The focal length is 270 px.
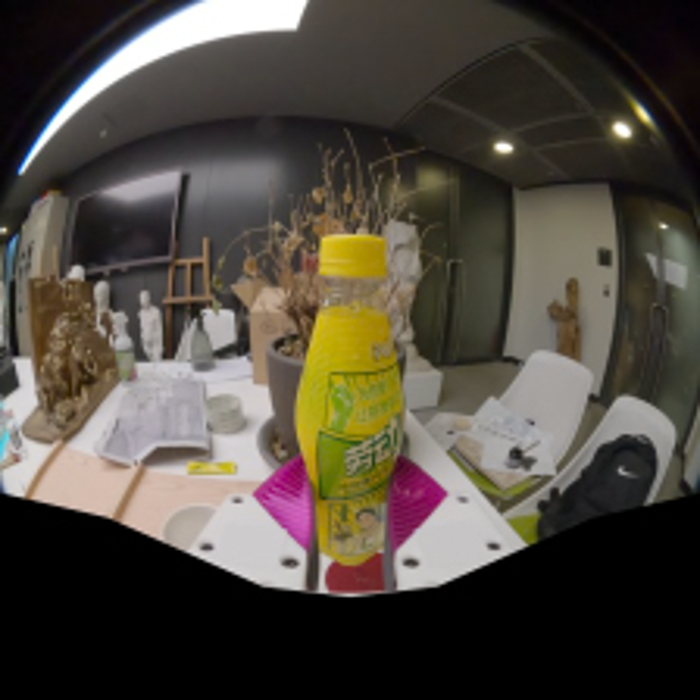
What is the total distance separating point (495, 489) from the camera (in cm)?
70.3

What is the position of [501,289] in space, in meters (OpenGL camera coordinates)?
(2.071, 0.824, -3.281)

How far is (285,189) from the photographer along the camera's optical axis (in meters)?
2.13

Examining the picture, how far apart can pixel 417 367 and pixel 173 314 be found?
7.320ft

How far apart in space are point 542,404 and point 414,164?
2.70 metres

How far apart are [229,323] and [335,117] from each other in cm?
226.2

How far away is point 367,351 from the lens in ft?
0.32

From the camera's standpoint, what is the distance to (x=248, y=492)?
0.36 metres

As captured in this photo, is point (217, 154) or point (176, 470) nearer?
point (176, 470)

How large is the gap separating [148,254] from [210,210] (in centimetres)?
70.2

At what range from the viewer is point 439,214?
8.976 feet

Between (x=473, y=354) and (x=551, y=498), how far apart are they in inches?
119.37

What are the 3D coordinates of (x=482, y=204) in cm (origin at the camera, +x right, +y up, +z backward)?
(170.8, 186.5, -286.4)

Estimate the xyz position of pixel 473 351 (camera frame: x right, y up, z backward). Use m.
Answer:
(1.634, -0.032, -3.387)

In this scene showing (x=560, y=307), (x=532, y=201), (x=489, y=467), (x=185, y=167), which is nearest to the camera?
(x=489, y=467)

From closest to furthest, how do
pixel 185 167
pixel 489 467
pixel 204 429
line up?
1. pixel 204 429
2. pixel 489 467
3. pixel 185 167

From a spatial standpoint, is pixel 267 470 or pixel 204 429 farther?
pixel 204 429

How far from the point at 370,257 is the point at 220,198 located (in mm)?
2579

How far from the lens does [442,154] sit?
2.53 meters

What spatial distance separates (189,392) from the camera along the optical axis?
631mm

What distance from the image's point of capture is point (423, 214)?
2.68 m

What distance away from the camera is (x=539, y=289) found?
2.94 m
